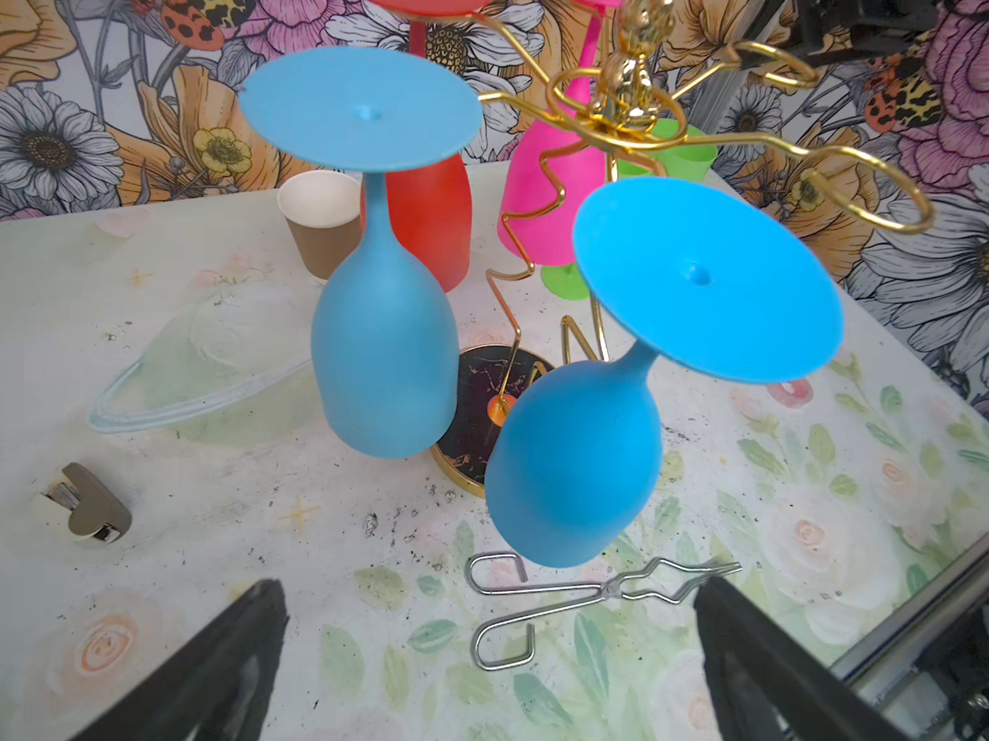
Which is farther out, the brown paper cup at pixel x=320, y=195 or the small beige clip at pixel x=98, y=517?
The brown paper cup

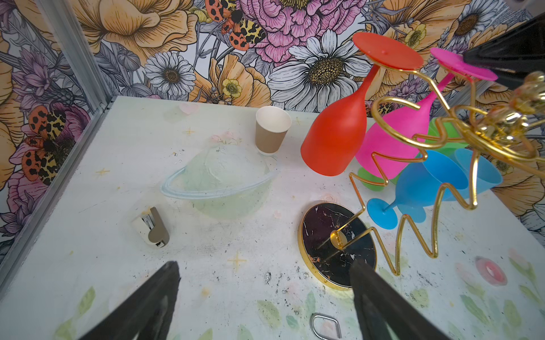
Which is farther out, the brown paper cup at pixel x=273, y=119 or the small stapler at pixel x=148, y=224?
The brown paper cup

